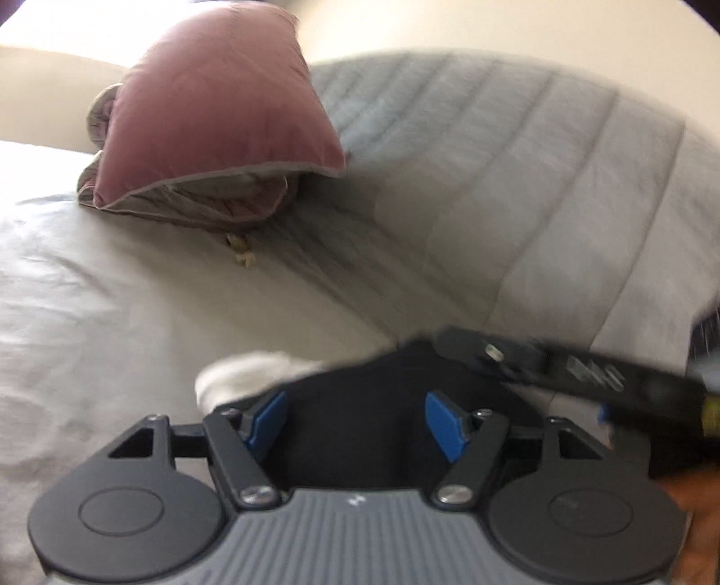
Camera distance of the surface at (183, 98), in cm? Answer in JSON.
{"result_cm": 36.3}
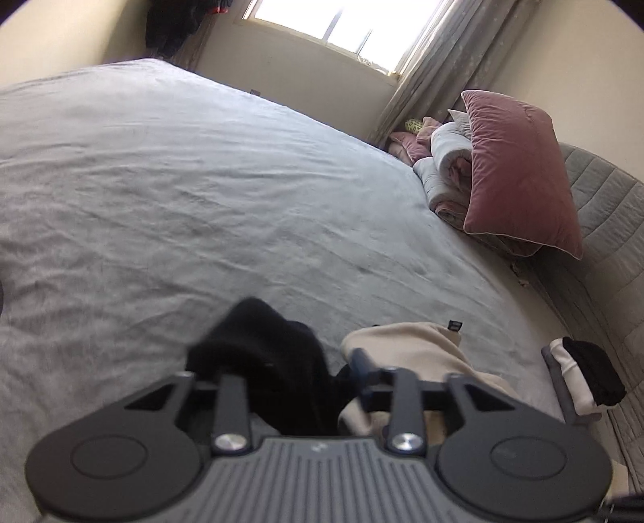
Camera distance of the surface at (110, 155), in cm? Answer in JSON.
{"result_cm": 36.1}
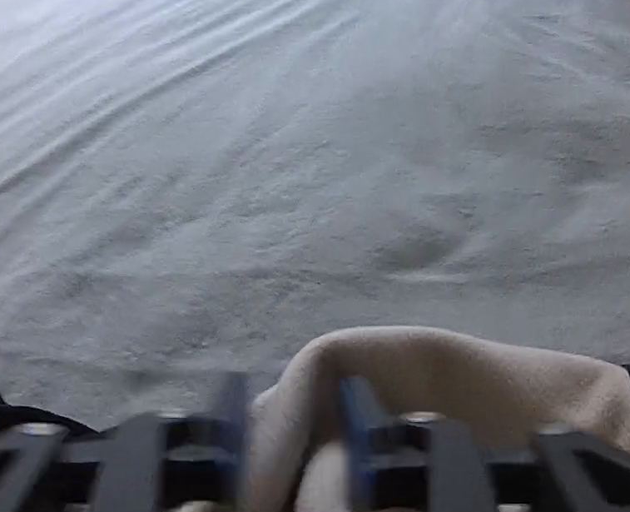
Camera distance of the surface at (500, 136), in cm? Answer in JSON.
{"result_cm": 36.2}
